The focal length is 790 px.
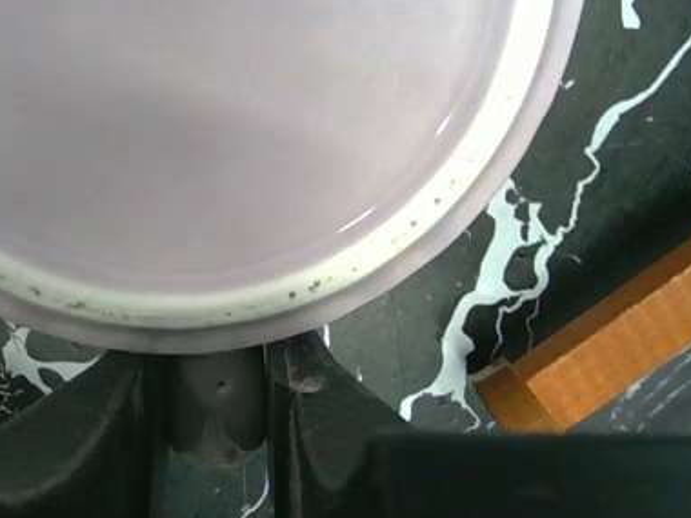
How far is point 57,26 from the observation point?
0.09 meters

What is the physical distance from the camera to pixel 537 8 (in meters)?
0.10

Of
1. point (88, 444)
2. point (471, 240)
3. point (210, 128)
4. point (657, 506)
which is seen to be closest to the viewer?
point (657, 506)

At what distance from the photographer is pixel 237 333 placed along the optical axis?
0.11m

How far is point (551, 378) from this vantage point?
7.58 inches

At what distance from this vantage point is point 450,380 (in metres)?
0.22

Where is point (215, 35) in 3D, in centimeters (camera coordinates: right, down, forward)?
(-1.6, -2.8, 9.6)

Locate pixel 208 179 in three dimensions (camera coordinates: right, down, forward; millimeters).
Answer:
(-18, -10, 102)

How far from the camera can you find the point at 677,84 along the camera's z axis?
199 mm

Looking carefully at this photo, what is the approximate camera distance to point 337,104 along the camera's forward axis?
0.334 feet

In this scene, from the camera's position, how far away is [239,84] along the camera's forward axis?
98 mm

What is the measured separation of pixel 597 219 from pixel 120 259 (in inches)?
5.57

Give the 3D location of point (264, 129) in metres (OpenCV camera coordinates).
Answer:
(-0.011, -0.017, 0.101)

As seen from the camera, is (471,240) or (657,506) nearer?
(657,506)

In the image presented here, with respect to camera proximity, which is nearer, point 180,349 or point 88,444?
point 88,444

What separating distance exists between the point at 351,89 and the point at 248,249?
1.00 inches

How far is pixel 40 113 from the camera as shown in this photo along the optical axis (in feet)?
0.31

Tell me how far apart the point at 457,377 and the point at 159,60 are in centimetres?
14.5

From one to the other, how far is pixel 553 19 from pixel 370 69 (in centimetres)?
2.6

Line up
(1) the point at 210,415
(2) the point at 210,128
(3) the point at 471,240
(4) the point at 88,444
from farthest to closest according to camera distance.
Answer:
1. (3) the point at 471,240
2. (1) the point at 210,415
3. (2) the point at 210,128
4. (4) the point at 88,444

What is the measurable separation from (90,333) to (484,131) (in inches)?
2.36

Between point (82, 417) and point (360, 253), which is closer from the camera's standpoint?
point (82, 417)
